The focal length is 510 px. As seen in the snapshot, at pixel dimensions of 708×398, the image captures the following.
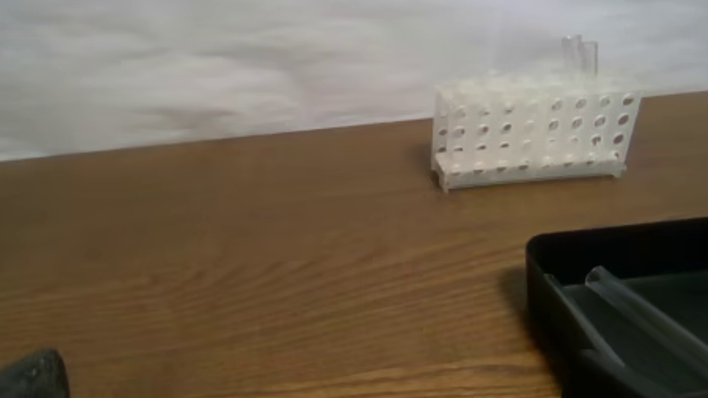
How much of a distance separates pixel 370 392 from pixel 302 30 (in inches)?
16.42

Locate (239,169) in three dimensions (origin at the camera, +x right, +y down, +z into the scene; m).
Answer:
(-0.127, -0.033, 0.555)

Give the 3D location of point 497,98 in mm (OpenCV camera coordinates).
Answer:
(126, -89, 463)

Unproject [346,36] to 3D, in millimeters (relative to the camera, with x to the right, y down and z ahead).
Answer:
(-9, -188, 590)

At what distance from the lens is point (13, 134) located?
0.576m

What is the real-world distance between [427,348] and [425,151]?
0.290 meters

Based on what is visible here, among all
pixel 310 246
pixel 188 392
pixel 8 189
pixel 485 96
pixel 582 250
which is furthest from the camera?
pixel 8 189

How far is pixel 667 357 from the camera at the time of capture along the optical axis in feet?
1.057

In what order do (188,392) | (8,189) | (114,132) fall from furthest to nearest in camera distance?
(114,132), (8,189), (188,392)

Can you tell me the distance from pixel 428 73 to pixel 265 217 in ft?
0.963

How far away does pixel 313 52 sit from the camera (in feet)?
1.943

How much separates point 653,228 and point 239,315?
0.292m

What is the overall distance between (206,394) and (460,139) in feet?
0.999

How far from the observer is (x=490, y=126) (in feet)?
1.540

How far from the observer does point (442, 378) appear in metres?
0.310

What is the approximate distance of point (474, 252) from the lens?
1.371 feet

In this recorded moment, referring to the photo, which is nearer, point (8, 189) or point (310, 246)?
point (310, 246)

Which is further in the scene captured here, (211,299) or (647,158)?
(647,158)

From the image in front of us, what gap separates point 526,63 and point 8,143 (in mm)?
642

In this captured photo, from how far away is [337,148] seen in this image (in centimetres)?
59.3

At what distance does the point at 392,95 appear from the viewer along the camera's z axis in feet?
2.091

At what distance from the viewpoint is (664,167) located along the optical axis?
0.534 m

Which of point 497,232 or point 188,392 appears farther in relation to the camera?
point 497,232
